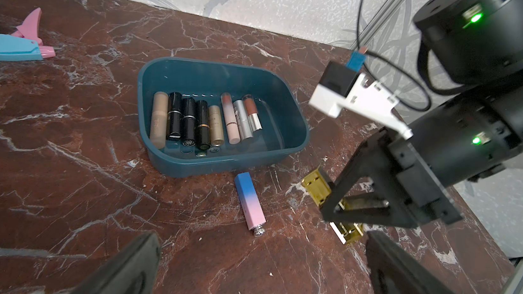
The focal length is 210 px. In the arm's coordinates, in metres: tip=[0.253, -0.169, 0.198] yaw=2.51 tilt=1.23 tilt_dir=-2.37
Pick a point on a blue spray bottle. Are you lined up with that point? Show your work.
Blue spray bottle: pixel (15, 47)
Spot straight below the gripper: (187, 290)
Gap right in the image ≈ -0.274 m
Gap up in the image ≈ 0.229 m
Image right, in the arm's axes = (cos(yaw), sin(yaw)) = (cos(2.51), sin(2.51)) = (-0.807, 0.590)
Image up, in the arm's axes = (-sin(yaw), cos(yaw)) = (-0.590, -0.807)
Move = gap right × image right + gap up × image up = -0.274 × (-0.807, 0.590) + 0.229 × (-0.590, -0.807) = (0.086, -0.346) m
Target = tip + move = (0.253, -0.169) + (0.086, -0.346) = (0.339, -0.515) m
Length of the move = √(0.086² + (-0.346)²) = 0.357 m
Lined up (within 0.02 m)? 0.357 ≥ 0.02, so no
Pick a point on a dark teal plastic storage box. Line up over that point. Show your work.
Dark teal plastic storage box: pixel (201, 79)
Spot straight below the gripper: (187, 290)
Gap right in the image ≈ -0.040 m, after correcting for the viewing angle (in raw pixels, the point is right of the landing spot)
Gap up in the image ≈ 0.263 m
Image right, in the arm's axes = (cos(yaw), sin(yaw)) = (cos(2.51), sin(2.51)) = (-0.807, 0.590)
Image up, in the arm's axes = (-sin(yaw), cos(yaw)) = (-0.590, -0.807)
Move = gap right × image right + gap up × image up = -0.040 × (-0.807, 0.590) + 0.263 × (-0.590, -0.807) = (-0.123, -0.236) m
Target = tip + move = (0.253, -0.169) + (-0.123, -0.236) = (0.130, -0.405) m
Length of the move = √((-0.123)² + (-0.236)²) = 0.266 m
Lined up before moving (within 0.02 m)? 0.266 ≥ 0.02, so no
